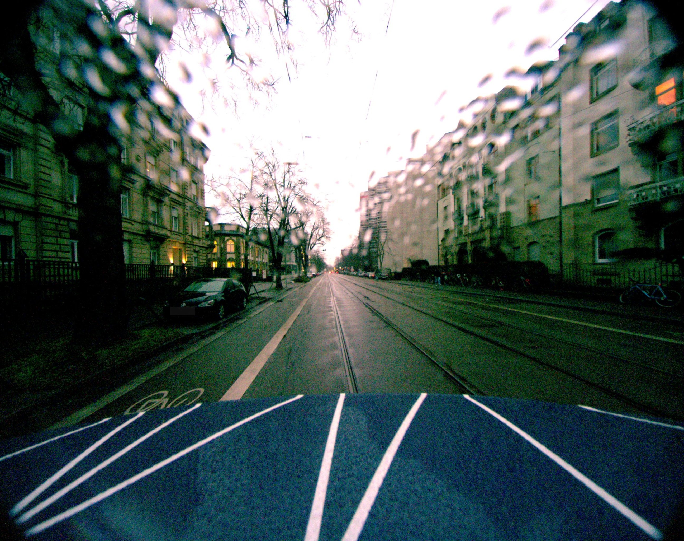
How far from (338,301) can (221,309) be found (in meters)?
6.06

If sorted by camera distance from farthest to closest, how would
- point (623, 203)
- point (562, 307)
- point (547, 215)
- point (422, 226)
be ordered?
1. point (422, 226)
2. point (547, 215)
3. point (623, 203)
4. point (562, 307)

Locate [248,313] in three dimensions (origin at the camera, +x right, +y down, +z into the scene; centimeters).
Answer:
(-418, 178, 1060)

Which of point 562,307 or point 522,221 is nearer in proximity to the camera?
point 562,307

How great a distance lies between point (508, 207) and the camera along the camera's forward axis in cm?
2249

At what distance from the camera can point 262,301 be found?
1371cm

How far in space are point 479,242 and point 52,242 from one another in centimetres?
3125

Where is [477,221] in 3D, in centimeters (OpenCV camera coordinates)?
(1596, -617, 2857)

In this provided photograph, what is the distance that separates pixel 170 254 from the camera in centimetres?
2240

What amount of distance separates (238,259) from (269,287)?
1791 centimetres

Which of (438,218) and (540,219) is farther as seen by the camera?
(438,218)

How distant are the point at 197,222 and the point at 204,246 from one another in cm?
271

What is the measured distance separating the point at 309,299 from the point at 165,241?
1586 centimetres

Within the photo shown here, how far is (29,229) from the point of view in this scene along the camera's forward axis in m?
11.8

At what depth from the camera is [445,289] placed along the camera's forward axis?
18664 millimetres

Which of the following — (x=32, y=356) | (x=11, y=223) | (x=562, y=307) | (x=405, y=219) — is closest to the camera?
(x=32, y=356)

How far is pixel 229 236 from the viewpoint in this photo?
129ft

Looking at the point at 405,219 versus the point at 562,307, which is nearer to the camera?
the point at 562,307

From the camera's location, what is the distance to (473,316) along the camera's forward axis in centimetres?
830

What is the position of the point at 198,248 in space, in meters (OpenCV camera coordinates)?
(-16.16, -2.69, 26.81)

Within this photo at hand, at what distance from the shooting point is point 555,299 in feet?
37.4

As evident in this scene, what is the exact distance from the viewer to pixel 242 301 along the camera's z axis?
10.9 m

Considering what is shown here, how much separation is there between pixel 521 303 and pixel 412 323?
23.9 feet
